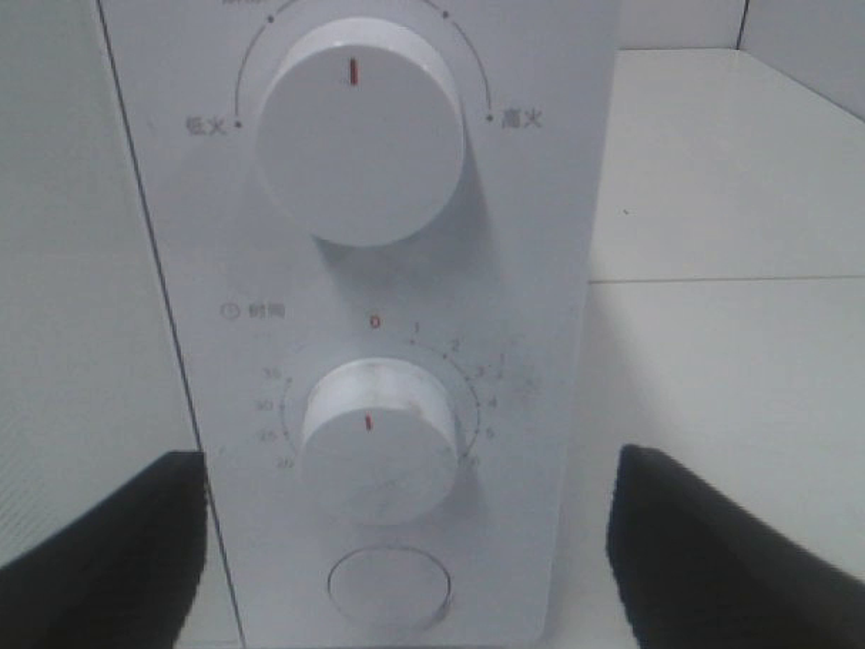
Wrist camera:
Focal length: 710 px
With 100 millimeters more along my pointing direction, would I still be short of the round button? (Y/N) N
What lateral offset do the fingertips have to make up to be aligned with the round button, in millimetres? 5 millimeters left
